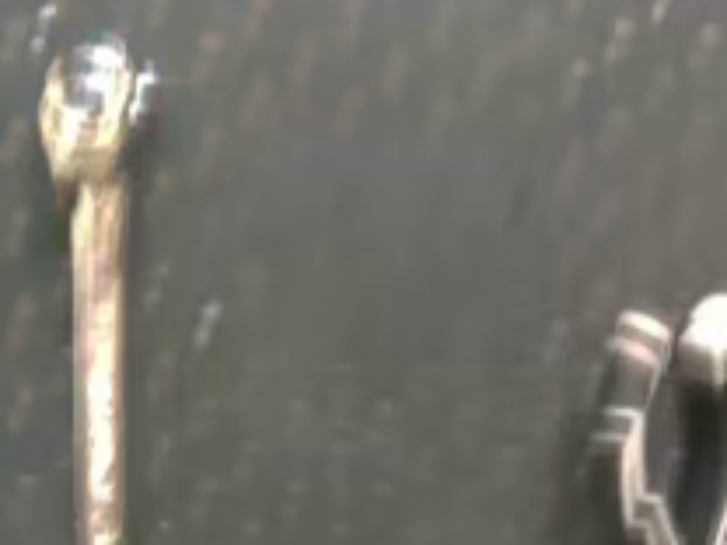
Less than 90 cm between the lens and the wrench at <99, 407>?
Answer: yes
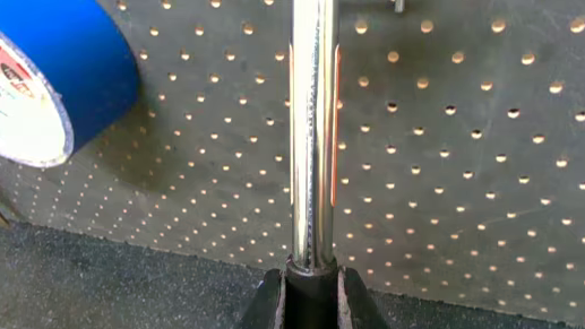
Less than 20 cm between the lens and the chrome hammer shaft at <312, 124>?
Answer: yes
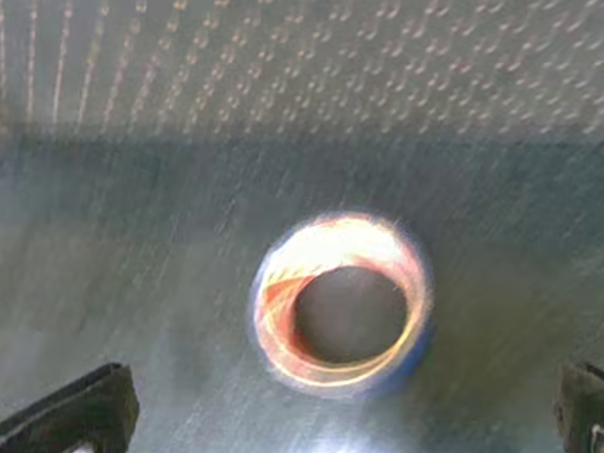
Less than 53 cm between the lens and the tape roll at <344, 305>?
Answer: yes
